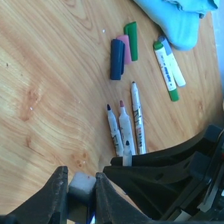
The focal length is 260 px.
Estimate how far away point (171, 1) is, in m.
0.29
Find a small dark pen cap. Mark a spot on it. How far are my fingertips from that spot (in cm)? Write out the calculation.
Where the fingertips would meet: at (81, 175), depth ≈ 14.9 cm
Small dark pen cap: at (117, 59), depth ≈ 27.3 cm
Forward = object depth - fingertip depth = 27.3 - 14.9 = 12.4 cm
Right of the fingertips ≈ 3.7 cm
Down from the fingertips ≈ -10.7 cm
Straight-line distance = √(forward² + right² + down²) = √(12.4² + 3.7² + (-10.7)²) = 16.8 cm
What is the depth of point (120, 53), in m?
0.27
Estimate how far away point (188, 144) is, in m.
0.23
